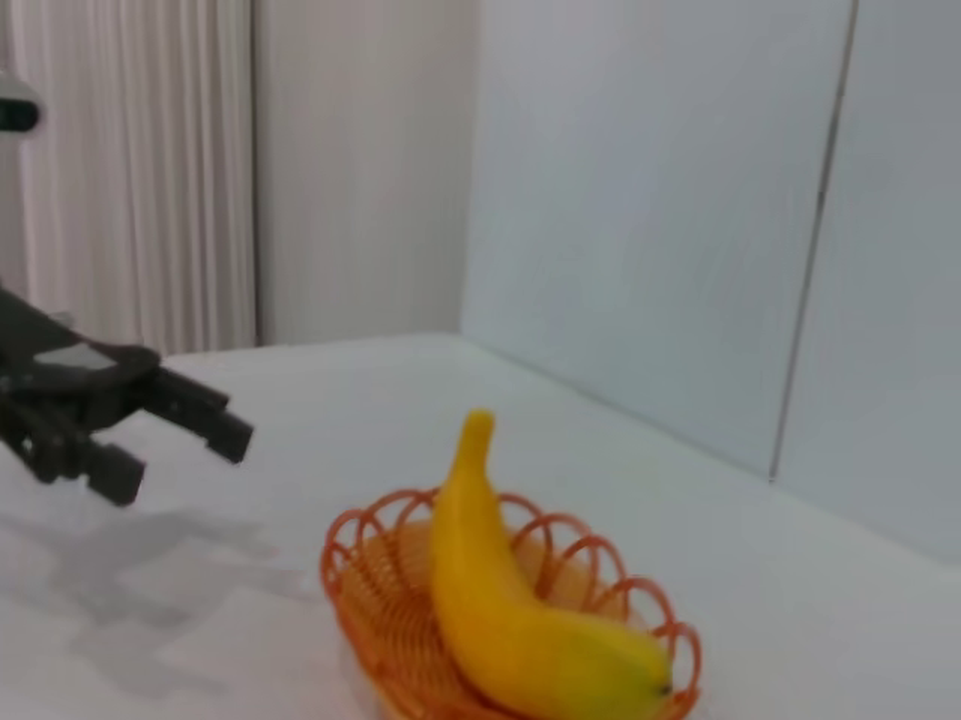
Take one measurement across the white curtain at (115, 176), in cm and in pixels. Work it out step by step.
Physical size ≈ 40.3 cm
Opposite edges: (21, 178), (250, 174)
Apparent size = sqrt((250 - 21)^2 + (178 - 174)^2) = 229 px
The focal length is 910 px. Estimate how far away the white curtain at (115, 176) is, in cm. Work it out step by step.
Distance = focal length * physical size / apparent size = 910 * 40.3 / 229 = 160.1 cm
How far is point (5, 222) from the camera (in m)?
1.673
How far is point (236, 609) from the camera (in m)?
0.429
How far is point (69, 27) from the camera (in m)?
1.552
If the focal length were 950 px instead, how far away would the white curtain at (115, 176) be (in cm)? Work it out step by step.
Distance = focal length * physical size / apparent size = 950 * 40.3 / 229 = 167.2 cm
